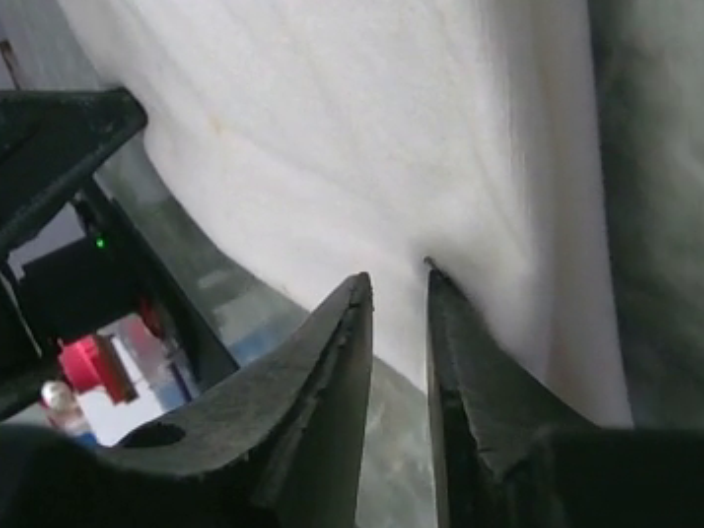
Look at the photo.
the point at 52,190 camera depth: 30.2 cm
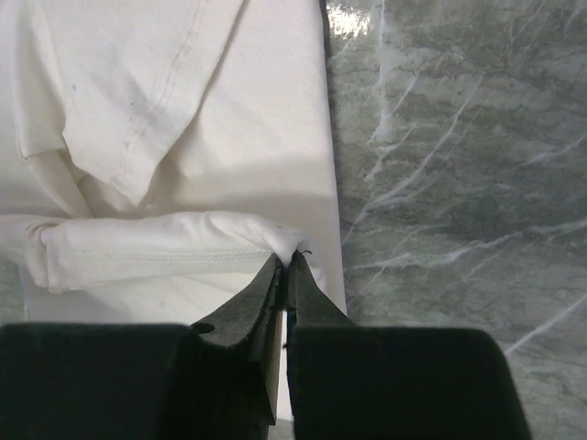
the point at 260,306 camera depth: 9.0 cm
